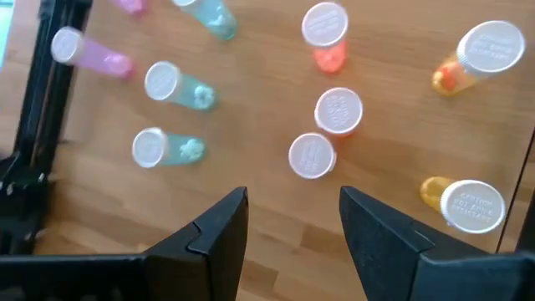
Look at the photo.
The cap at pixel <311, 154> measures 2.6 cm across.
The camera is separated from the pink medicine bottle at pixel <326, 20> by 15.5 cm.
